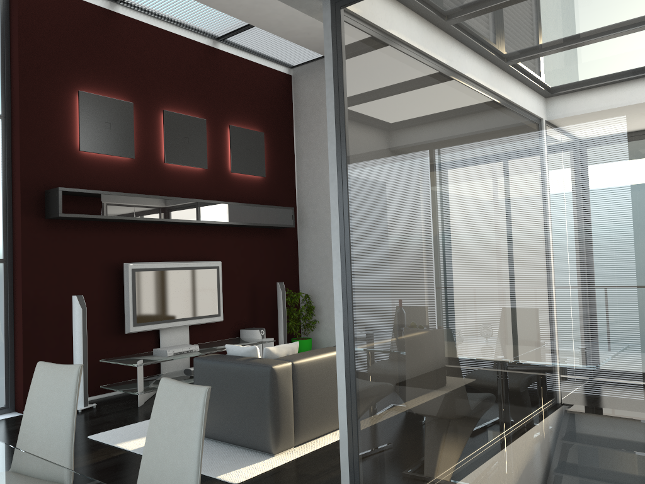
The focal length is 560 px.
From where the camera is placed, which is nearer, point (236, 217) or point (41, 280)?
point (41, 280)

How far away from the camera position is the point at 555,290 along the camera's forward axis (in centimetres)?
210

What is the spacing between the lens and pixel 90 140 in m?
6.28

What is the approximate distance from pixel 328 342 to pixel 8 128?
16.8 ft

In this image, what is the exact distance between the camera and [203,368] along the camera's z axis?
177 inches

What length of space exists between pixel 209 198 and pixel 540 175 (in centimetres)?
599

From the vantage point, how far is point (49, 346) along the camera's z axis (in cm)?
585

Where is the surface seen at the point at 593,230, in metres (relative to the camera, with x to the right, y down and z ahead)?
(0.98, -0.04, 2.02)

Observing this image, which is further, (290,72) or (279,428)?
(290,72)

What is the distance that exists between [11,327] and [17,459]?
4384 mm

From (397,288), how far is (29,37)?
17.5ft

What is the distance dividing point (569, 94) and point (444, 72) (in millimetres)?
542

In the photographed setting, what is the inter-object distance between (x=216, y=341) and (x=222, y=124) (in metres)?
3.01

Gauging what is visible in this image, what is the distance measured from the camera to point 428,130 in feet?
8.03

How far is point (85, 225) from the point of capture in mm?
6229

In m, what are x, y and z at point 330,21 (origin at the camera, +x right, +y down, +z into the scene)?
(0.04, -1.10, 2.79)

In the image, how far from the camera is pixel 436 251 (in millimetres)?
2415

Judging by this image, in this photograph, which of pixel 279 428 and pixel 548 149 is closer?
pixel 548 149

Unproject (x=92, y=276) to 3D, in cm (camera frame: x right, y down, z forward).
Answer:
(-257, 39, 626)

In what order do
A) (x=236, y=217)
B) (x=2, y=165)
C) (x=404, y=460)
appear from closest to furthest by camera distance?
(x=404, y=460), (x=2, y=165), (x=236, y=217)

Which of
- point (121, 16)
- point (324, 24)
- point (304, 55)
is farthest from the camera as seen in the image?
point (304, 55)

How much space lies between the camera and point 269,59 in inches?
342

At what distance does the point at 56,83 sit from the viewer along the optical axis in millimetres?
6068
